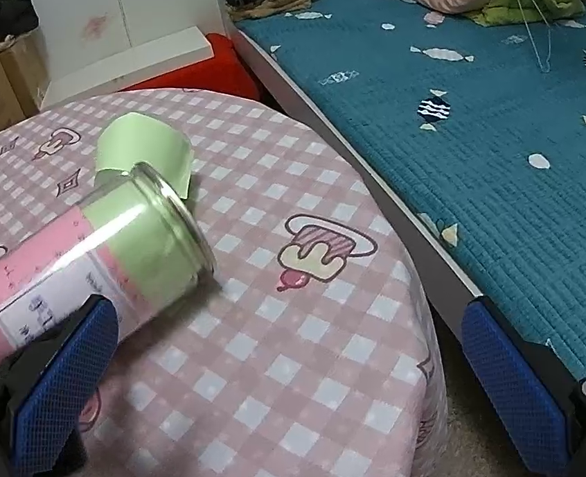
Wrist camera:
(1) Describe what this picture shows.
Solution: A clear cylindrical container with a pink and green wrapping lies on its side on a checkered tablecloth beside a curved light green object, with a bed next to the table and gripper fingers at the bottom edge.
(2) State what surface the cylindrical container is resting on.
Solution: It is resting on a table covered with a pink and white checkered cloth.
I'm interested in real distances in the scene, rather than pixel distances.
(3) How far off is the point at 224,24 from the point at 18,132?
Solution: 1.337m
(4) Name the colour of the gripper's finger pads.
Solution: Dark blue
